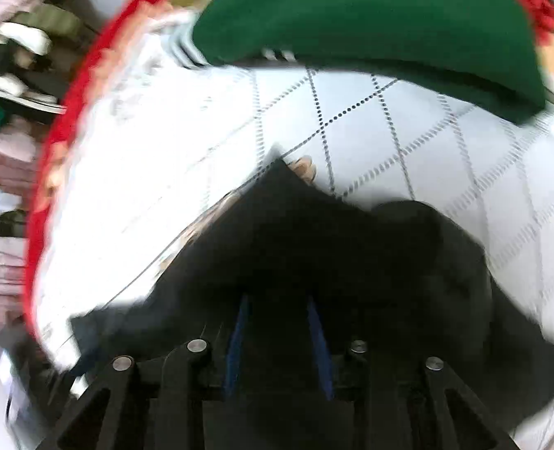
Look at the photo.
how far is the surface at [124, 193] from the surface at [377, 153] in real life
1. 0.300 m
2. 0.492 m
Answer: 1
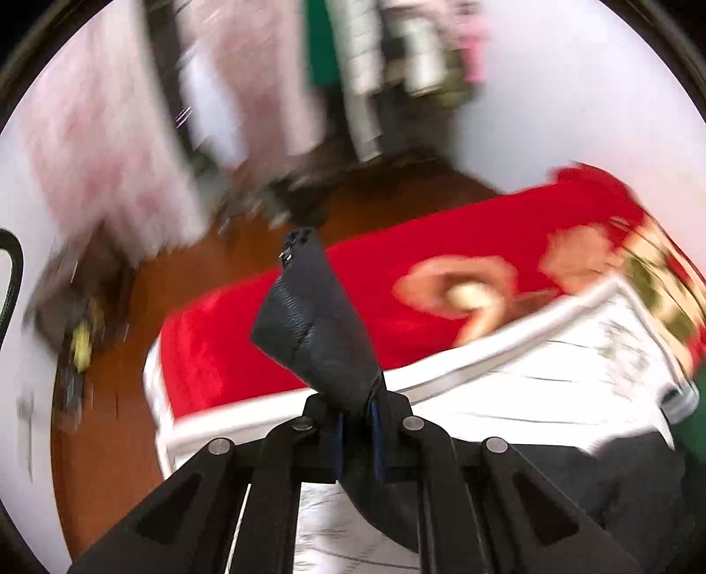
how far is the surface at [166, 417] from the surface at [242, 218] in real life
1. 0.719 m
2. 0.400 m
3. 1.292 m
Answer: 3
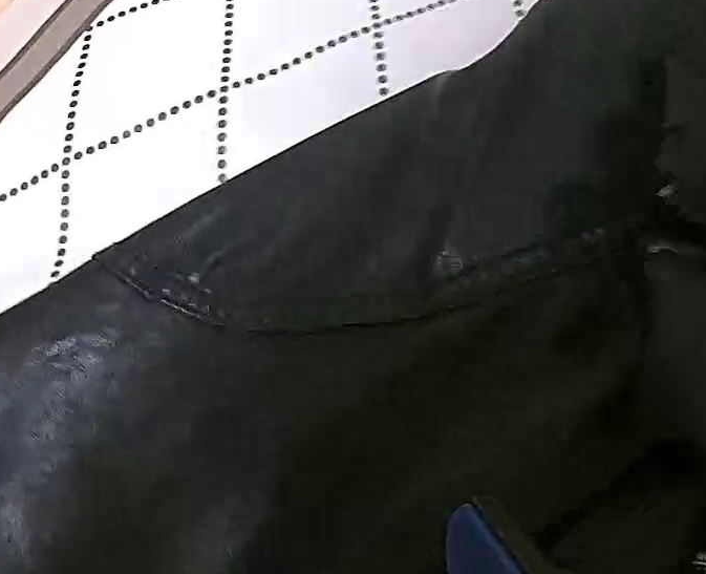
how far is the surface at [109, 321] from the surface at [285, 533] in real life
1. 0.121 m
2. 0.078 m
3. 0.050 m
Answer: 2
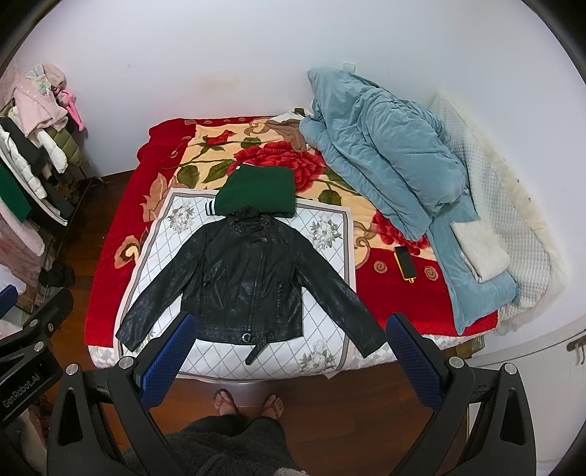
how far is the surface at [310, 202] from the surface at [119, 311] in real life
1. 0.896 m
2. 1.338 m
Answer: 1
